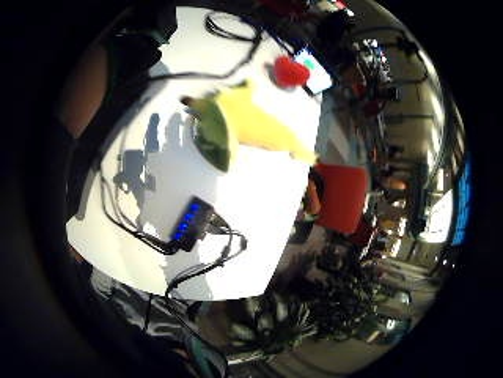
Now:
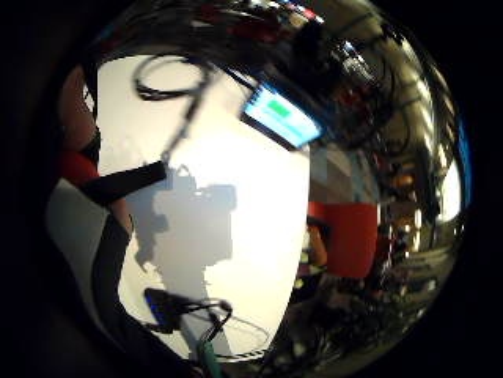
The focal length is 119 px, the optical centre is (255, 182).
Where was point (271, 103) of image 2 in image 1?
[306, 59]
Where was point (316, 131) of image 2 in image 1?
[330, 82]
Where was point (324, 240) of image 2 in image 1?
[319, 193]
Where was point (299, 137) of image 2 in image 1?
[317, 86]
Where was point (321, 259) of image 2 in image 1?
[315, 208]
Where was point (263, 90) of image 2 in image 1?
[303, 51]
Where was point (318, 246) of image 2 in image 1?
[313, 197]
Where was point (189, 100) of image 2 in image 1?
[248, 44]
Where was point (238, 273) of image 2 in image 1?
[269, 160]
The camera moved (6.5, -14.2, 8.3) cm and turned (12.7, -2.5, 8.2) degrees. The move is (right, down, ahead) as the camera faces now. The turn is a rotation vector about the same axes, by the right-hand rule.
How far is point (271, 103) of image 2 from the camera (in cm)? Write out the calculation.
Match in image 1: (306, 59)
Lens distortion: too large to triangulate
Estimated depth ≈ 14.8 cm
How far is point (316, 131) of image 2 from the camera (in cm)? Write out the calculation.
Match in image 1: (330, 82)
Lens distortion: too large to triangulate
Estimated depth ≈ 16.5 cm
